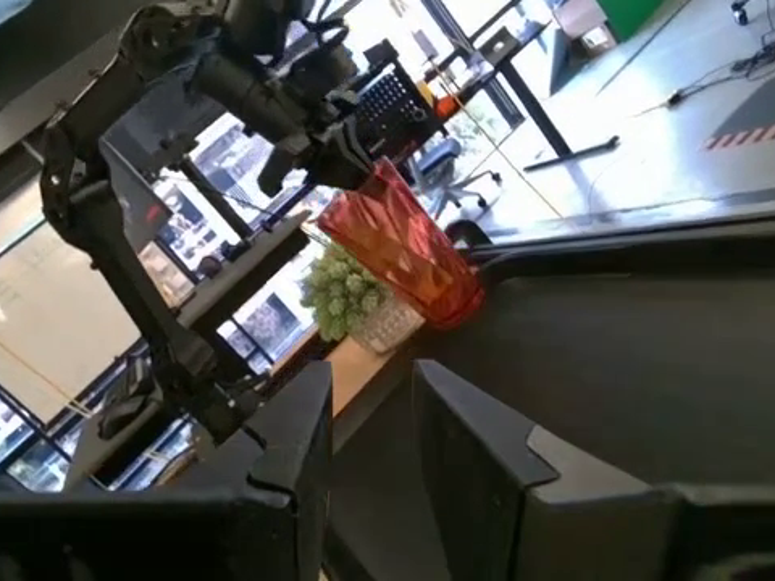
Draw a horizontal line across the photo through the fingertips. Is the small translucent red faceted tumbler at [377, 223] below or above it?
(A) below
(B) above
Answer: (B)
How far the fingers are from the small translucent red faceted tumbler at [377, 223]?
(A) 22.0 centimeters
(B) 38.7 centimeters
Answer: (B)
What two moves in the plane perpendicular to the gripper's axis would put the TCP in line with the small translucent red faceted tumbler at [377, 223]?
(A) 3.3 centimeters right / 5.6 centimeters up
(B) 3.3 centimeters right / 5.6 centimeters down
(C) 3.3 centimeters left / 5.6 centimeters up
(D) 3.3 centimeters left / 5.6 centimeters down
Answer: (B)
